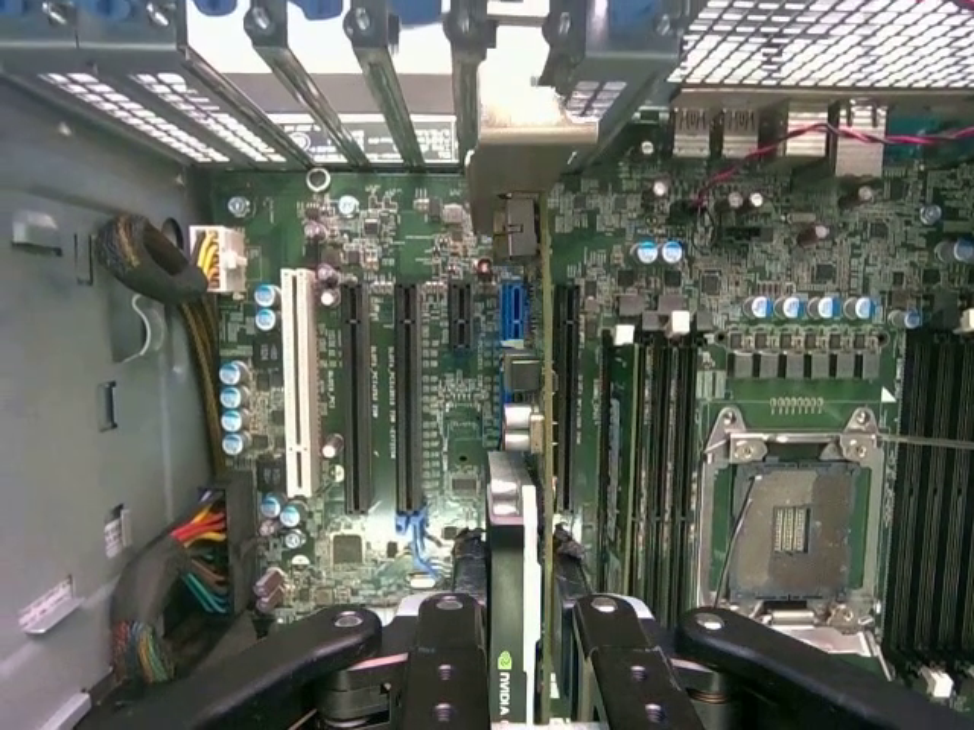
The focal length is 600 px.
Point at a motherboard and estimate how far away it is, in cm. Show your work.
Pixel: (735, 318)
Edge pixels: (224, 382), (899, 390)
Size in the image = √((899 − 224)² + (390 − 382)²) = 675 px
Actual size ≈ 26.9 cm
Depth = focal length × actual size ÷ size in the image = 600 × 26.9 ÷ 675 = 23.9 cm
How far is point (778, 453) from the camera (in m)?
0.242
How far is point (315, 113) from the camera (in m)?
0.165
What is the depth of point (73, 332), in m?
0.161
